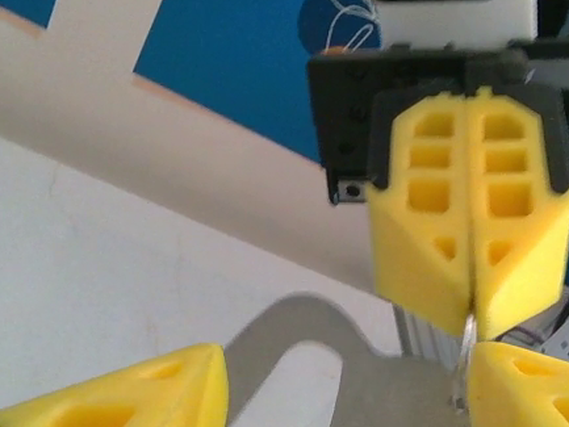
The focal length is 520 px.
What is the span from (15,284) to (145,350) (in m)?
0.135

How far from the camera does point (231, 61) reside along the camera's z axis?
0.665 metres

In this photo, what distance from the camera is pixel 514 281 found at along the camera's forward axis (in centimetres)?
10.9

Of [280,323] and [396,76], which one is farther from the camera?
[280,323]

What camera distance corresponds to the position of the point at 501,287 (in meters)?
0.106

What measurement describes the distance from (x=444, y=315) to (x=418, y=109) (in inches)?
2.24

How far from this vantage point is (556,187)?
115 mm

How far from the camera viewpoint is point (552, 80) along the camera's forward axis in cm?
15.8

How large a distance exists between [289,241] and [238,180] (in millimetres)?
128

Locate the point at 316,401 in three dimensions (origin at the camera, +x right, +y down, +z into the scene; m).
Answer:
(0.035, 0.202, 0.570)

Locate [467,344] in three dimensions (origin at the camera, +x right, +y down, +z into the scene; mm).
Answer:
(40, 29, 111)

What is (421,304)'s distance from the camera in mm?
124

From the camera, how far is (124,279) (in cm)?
58.2

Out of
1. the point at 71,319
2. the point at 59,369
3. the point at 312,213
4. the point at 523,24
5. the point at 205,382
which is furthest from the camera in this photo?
the point at 312,213

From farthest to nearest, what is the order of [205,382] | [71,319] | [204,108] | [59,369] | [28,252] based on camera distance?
[204,108] → [28,252] → [71,319] → [59,369] → [205,382]

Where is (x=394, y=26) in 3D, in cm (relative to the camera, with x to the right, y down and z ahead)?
(3.6, -6.1, 16.4)

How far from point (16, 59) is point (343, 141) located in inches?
25.13

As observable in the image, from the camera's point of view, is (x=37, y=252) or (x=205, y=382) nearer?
(x=205, y=382)

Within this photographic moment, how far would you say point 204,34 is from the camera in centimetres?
64.9

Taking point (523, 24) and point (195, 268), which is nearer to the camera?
point (523, 24)

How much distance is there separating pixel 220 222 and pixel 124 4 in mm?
329

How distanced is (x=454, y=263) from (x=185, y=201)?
0.692m

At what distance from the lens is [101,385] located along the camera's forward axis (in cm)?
8.0
